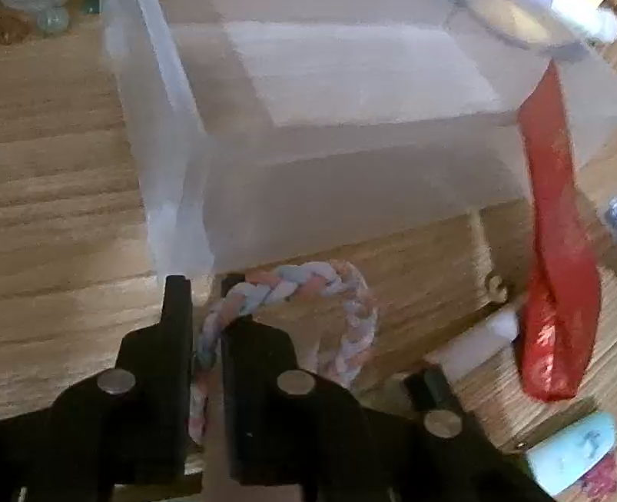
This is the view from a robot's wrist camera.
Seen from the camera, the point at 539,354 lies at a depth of 7 in.
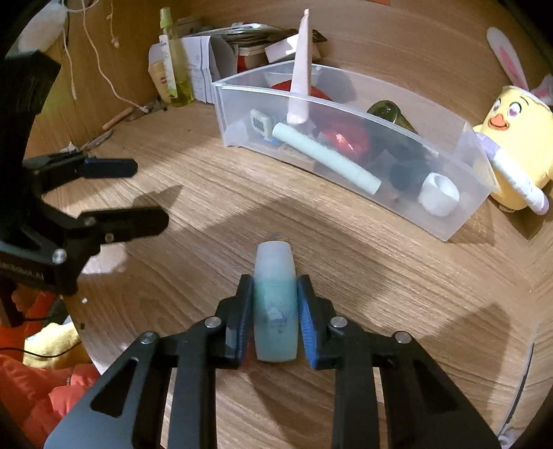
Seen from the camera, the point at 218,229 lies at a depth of 6 in.
